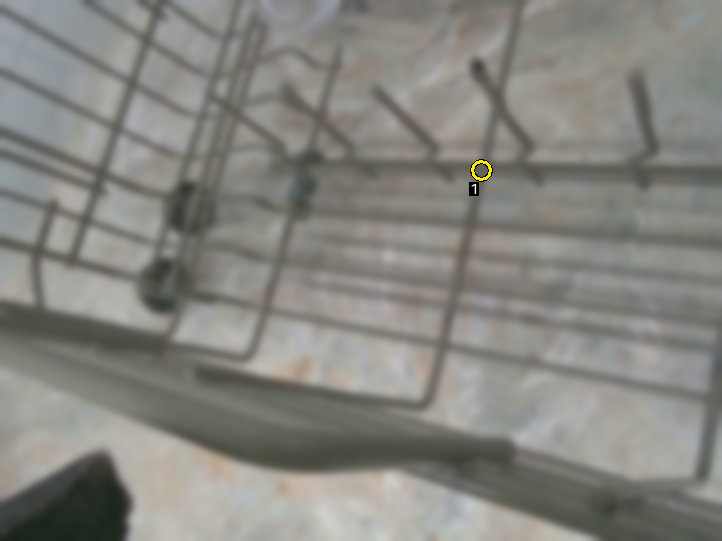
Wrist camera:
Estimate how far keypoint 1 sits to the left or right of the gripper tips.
right: 1 inch

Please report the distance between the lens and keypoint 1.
11 inches

